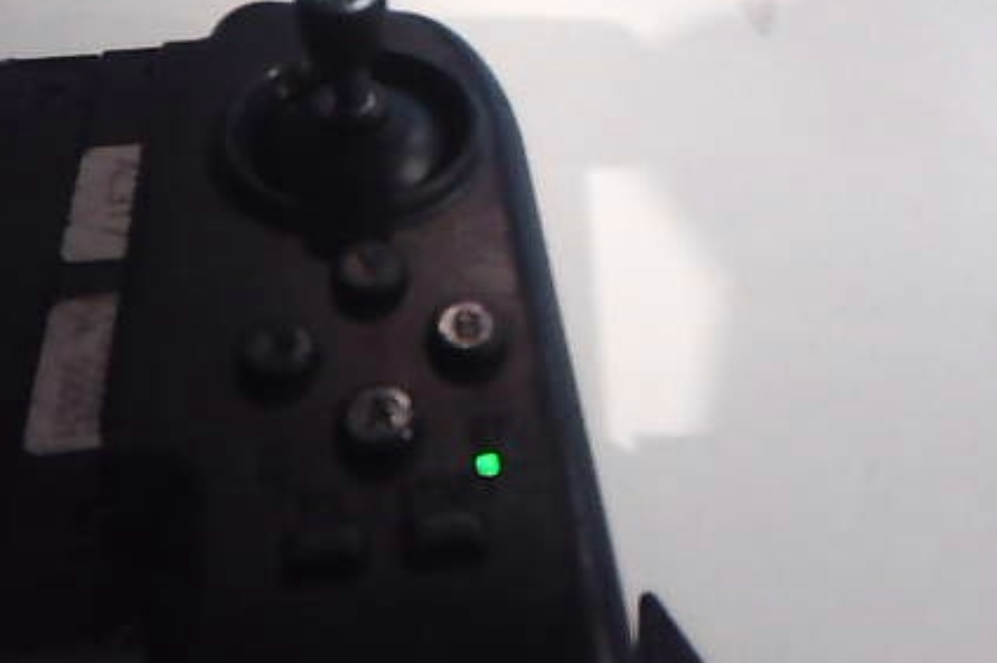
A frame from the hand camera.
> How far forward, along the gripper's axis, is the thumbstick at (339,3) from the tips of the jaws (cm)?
3.8
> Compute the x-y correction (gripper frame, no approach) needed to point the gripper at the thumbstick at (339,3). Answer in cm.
left: 0.8, up: 4.2
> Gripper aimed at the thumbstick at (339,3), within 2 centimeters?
no
